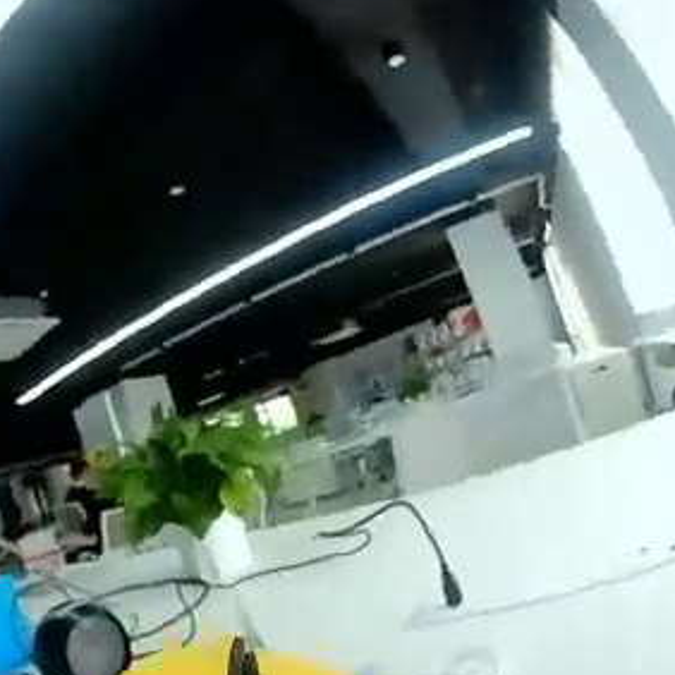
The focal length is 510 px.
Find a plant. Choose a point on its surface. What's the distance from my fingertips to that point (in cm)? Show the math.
Where the fingertips would meet: pixel (312, 606), depth ≈ 12.8 cm
Plant: pixel (199, 467), depth ≈ 85.7 cm
Forward = object depth − fingertip depth = 85.7 − 12.8 = 72.9 cm
Right of the fingertips ≈ -13.1 cm
Down from the fingertips ≈ 6.2 cm
Straight-line distance = √(forward² + right² + down²) = √(72.9² + (-13.1)² + 6.2²) = 74.3 cm
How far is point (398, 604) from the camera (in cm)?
51.5
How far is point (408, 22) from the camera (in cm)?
207.5
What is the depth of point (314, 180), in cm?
346.9
